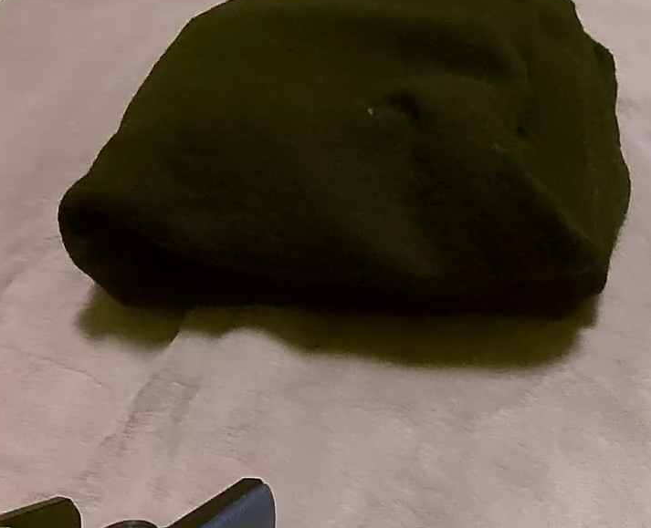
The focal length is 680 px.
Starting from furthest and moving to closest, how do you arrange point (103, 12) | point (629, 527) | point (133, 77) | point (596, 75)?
point (103, 12)
point (133, 77)
point (596, 75)
point (629, 527)

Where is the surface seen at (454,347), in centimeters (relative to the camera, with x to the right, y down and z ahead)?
(5.8, 3.8, 30.6)

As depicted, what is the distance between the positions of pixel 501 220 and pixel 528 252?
17 millimetres

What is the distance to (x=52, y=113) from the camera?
1.755 feet

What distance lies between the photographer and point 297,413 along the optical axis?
0.978 ft

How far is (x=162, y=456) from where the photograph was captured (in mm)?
299

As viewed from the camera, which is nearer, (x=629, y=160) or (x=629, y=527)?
(x=629, y=527)

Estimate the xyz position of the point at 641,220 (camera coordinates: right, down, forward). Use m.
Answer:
(0.170, -0.026, 0.342)

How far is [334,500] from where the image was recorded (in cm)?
26.7

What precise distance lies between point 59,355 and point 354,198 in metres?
0.186

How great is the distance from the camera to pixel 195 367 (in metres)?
0.327

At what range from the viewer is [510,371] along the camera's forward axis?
0.292 meters

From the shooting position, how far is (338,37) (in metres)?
0.375

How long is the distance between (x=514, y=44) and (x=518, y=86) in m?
0.038

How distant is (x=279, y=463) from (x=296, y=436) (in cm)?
1.4

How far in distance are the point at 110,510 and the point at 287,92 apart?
8.49 inches

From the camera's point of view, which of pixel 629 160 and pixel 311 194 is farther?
pixel 629 160

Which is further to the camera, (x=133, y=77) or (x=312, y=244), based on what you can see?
(x=133, y=77)

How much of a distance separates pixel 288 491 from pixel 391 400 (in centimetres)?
6.1

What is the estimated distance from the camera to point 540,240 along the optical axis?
0.259m

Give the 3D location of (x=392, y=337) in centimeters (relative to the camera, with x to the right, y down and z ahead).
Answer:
(3.1, 3.4, 31.5)

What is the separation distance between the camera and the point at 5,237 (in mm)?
433

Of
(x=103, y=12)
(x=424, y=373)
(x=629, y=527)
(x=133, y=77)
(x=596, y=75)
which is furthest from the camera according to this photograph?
(x=103, y=12)
